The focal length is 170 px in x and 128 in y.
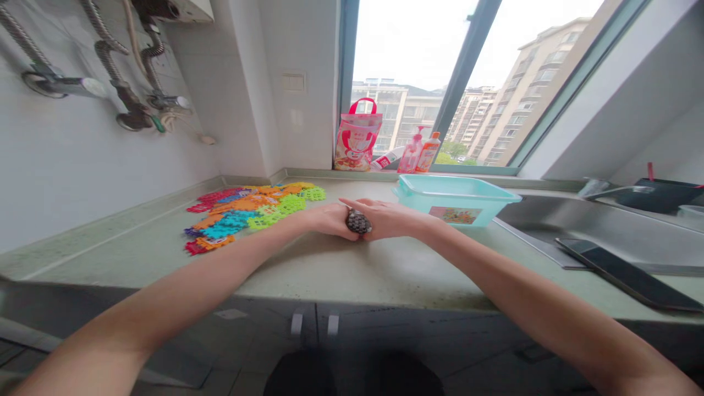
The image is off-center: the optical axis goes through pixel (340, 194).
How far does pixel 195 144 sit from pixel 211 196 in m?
0.21

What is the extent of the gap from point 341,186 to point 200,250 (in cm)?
60.9

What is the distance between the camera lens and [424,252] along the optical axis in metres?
0.34

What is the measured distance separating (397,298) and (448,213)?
27.8cm

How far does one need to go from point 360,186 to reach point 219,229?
61.4 cm

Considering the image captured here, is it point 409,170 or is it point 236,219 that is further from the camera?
point 409,170

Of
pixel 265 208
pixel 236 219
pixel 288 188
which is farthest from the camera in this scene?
pixel 288 188

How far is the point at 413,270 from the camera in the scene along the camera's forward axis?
291mm

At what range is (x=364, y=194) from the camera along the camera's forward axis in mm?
867

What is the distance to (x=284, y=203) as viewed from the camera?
0.49 metres

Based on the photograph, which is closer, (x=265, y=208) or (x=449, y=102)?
(x=265, y=208)

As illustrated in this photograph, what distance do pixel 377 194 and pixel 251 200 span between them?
59.4cm

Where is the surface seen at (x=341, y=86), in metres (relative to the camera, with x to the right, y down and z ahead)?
(0.003, -0.561, 0.662)

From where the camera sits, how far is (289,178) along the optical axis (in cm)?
77.6

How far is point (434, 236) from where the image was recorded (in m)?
0.25

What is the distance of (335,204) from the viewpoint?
38.2cm

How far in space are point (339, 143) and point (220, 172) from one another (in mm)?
469

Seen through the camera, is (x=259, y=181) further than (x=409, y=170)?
No

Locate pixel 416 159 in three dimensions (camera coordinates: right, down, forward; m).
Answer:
(0.326, -0.206, 0.738)

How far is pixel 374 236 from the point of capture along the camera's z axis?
0.31m

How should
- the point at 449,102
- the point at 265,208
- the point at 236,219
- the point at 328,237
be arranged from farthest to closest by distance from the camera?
the point at 449,102, the point at 265,208, the point at 236,219, the point at 328,237

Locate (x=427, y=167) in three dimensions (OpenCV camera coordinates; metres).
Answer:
(0.392, -0.169, 0.765)

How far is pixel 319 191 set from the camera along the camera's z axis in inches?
23.03
